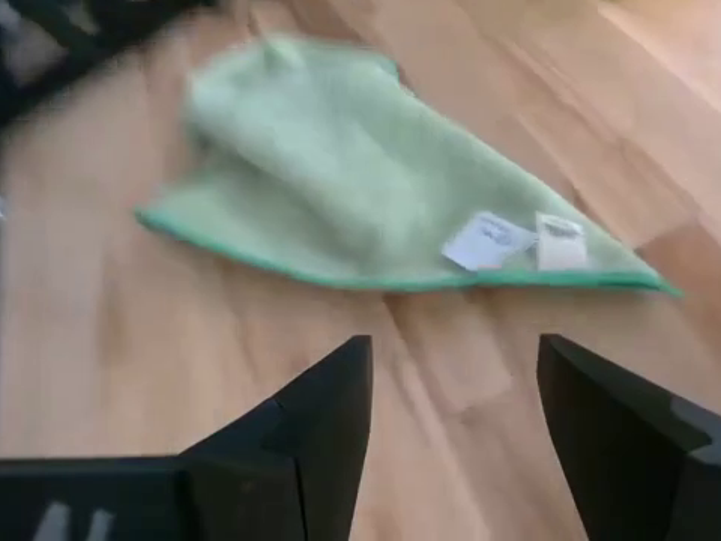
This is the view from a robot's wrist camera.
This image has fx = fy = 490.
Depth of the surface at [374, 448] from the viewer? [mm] ~259 mm.
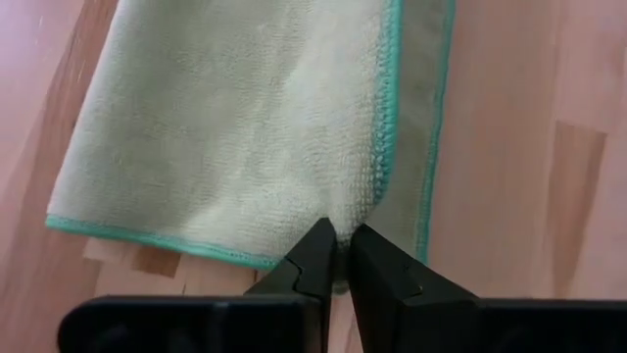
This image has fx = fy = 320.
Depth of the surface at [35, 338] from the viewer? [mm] ~148 mm.
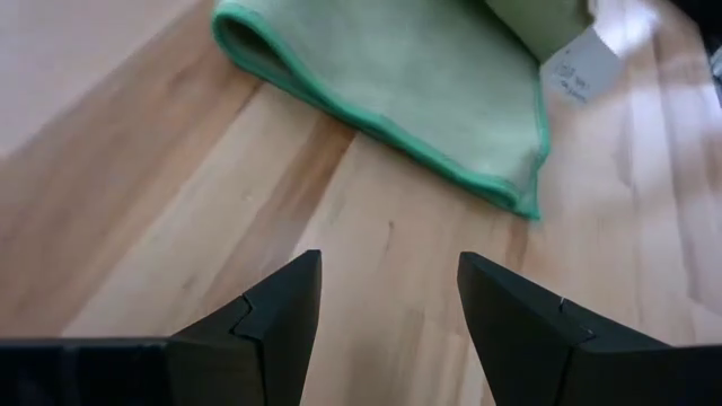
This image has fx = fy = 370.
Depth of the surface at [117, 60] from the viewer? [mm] ~137 mm.
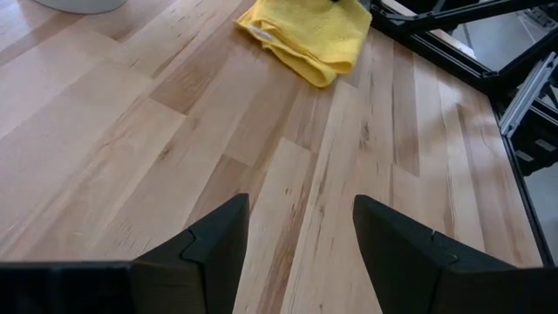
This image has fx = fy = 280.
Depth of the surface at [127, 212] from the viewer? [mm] ~200 mm.
